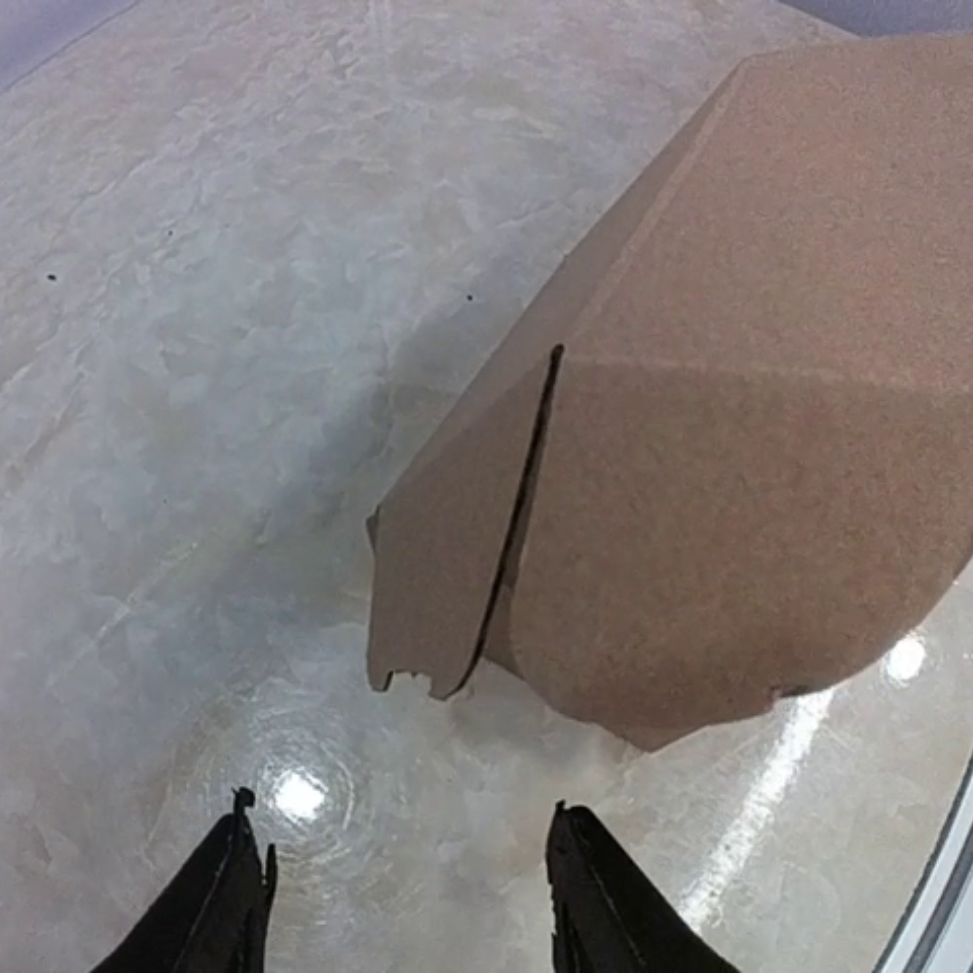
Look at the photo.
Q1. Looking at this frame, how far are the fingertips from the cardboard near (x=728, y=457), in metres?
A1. 0.068

